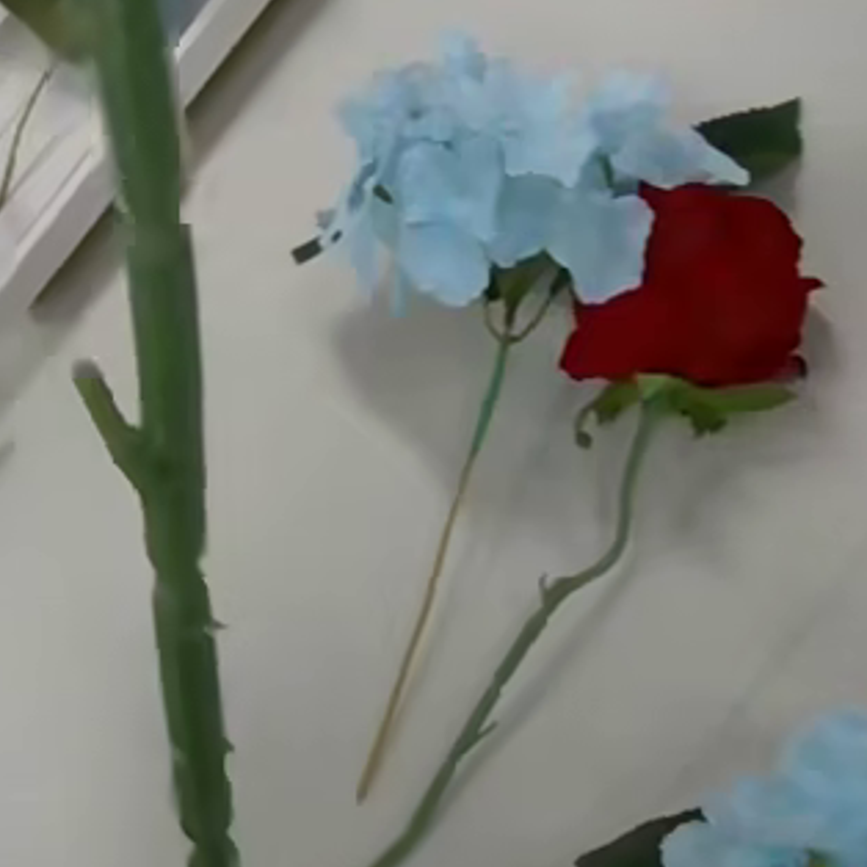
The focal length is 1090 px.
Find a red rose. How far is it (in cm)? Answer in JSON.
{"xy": [716, 285], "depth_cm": 33.6}
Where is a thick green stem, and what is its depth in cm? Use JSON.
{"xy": [550, 597], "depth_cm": 39.0}
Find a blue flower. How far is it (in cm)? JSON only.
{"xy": [448, 175], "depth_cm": 34.5}
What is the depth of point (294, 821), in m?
0.42
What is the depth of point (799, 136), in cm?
40.6
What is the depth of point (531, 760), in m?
0.38
